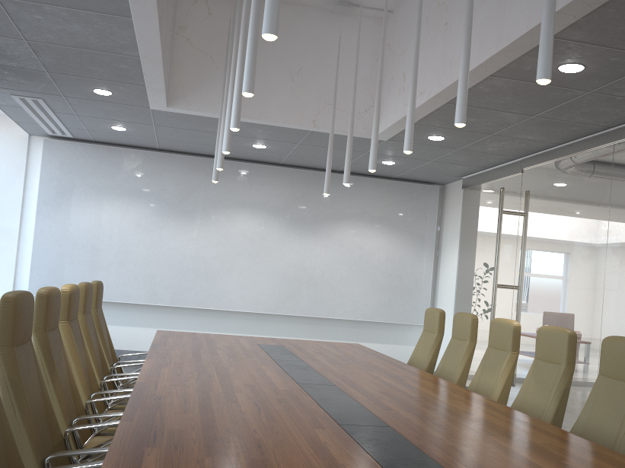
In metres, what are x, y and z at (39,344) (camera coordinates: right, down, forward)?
(-1.59, 0.64, 3.96)

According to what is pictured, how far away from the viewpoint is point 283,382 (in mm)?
4451

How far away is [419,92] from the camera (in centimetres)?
710

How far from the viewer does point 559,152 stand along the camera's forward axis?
8254mm

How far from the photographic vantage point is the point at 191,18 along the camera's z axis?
826 cm

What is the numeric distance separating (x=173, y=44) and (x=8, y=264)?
482 centimetres

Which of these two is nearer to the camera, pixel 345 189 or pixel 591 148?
pixel 591 148

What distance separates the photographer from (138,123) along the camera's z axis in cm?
925

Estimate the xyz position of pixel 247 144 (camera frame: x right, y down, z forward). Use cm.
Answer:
(-96, -132, 1002)

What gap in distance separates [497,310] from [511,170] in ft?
6.56

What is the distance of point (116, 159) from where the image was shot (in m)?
10.9

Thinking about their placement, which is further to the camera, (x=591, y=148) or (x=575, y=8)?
(x=591, y=148)

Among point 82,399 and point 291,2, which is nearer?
point 82,399

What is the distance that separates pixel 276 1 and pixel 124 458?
198 cm

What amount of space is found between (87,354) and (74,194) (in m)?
6.14

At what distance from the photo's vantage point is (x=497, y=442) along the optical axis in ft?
10.3

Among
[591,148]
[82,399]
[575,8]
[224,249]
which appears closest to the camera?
[575,8]

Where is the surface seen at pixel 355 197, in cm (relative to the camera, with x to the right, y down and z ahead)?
(74, -63, 1163)

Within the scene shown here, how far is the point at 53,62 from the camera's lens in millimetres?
6750

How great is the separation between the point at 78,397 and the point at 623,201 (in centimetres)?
560

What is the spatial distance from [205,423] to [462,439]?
1203mm

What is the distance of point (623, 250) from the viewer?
6.88 meters

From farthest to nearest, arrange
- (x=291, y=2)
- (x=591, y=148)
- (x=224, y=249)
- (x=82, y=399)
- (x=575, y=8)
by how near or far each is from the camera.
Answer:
(x=224, y=249) > (x=291, y=2) > (x=591, y=148) > (x=82, y=399) > (x=575, y=8)
